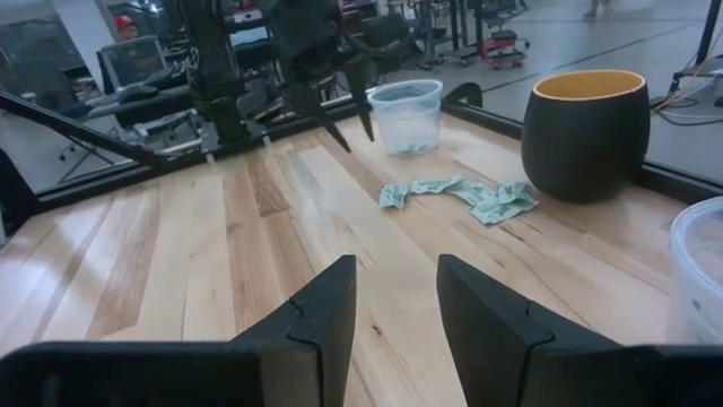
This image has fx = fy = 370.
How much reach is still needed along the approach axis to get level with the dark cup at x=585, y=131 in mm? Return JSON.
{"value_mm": 210}

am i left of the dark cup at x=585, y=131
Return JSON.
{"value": true}

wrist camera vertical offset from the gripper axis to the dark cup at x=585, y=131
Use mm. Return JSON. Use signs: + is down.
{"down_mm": -7}

